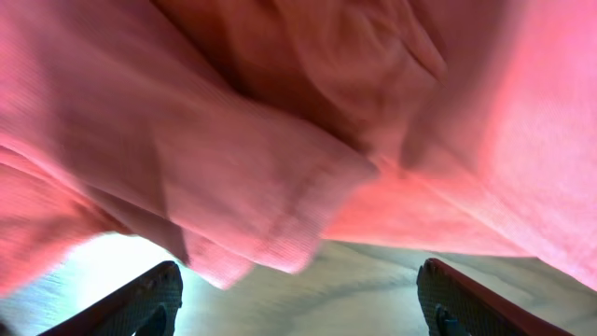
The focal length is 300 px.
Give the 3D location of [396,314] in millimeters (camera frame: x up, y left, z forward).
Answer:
(-83, -55, 172)

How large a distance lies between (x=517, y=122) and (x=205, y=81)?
0.126 m

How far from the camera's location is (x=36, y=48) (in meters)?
0.065

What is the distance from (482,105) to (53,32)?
0.135 meters

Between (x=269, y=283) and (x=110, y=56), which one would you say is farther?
(x=269, y=283)

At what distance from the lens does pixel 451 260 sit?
16.6 centimetres

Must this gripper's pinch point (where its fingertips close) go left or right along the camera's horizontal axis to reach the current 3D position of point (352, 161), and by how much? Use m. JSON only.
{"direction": "right", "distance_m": 0.018}

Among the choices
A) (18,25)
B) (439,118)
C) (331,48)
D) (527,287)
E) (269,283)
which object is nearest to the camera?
(18,25)

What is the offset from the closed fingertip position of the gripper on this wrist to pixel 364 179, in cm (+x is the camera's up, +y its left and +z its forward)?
(3.0, -2.4, 1.3)

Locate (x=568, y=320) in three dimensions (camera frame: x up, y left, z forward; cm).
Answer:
(-12.2, -21.5, 24.1)

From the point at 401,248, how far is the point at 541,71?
0.095 meters

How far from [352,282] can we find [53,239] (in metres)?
0.121

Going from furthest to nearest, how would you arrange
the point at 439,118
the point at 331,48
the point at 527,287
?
the point at 527,287 > the point at 439,118 > the point at 331,48

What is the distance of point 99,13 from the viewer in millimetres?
64

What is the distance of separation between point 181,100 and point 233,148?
0.019m

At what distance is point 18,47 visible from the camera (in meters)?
0.065

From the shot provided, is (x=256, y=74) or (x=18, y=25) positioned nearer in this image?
(x=18, y=25)

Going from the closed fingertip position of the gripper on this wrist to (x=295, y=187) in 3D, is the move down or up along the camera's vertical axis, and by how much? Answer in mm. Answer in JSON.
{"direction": "up", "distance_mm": 28}

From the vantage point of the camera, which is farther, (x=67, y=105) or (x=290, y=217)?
(x=290, y=217)

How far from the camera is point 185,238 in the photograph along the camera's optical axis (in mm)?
96

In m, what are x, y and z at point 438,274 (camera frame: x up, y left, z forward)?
(-0.030, -0.038, 0.084)

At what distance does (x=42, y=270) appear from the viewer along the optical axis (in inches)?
3.60

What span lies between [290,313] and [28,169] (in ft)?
0.388

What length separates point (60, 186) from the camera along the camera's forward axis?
3.27 inches

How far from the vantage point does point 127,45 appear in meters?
0.068

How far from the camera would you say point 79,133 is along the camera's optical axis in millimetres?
76

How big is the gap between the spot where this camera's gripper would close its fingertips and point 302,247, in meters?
0.011
